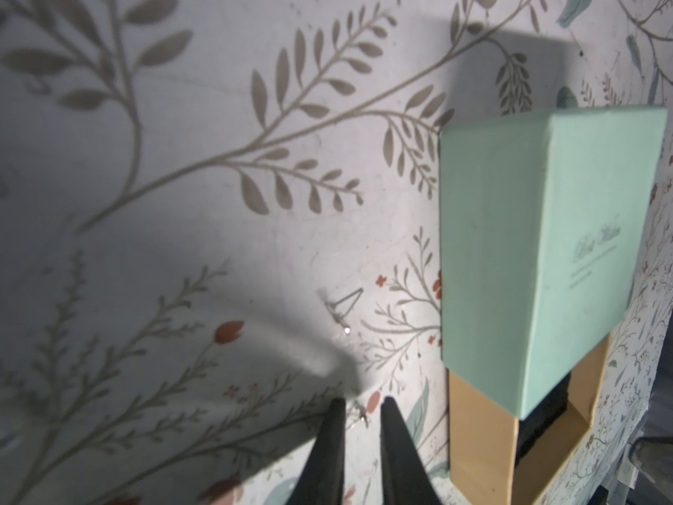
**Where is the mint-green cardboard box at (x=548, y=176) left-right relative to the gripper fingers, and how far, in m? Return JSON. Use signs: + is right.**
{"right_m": 0.047}

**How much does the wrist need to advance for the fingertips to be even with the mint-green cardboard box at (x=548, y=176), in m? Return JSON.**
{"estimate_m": 0.010}

